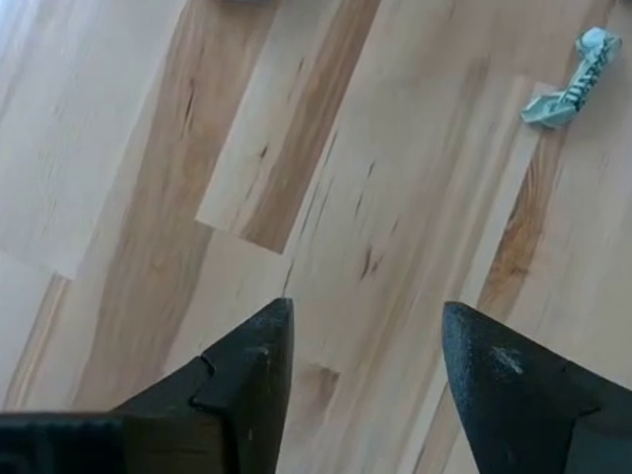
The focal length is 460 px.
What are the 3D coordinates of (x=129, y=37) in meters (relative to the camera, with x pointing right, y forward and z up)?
(-0.088, 0.220, 0.094)

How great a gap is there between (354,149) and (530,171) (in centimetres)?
7.7

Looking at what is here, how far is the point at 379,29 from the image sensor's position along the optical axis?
0.678 ft

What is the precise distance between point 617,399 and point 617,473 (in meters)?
0.014

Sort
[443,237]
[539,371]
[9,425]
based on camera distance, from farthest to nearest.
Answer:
[443,237] → [539,371] → [9,425]

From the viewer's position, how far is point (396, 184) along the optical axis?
201 millimetres

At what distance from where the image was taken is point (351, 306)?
200 millimetres

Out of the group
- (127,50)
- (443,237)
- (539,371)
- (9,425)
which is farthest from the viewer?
(127,50)

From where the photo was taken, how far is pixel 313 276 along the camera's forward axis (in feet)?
0.666

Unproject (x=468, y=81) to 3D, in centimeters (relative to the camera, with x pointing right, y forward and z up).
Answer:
(6.8, 20.1, 6.9)

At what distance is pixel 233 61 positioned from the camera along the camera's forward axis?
21.3cm

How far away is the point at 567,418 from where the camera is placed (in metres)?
0.058

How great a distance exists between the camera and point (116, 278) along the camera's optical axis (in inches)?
8.40

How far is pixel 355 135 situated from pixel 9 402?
202 mm

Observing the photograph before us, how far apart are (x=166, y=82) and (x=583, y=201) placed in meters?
0.194

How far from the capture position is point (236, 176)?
0.689 ft

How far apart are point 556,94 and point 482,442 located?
0.163 m

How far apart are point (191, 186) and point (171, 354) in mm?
77

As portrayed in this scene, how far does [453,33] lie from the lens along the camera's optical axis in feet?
0.665

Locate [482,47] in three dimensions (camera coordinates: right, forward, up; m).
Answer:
(0.074, 0.201, 0.084)

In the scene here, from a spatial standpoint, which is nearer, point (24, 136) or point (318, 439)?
point (318, 439)

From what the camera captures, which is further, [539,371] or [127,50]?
[127,50]

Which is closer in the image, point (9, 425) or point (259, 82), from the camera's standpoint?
point (9, 425)
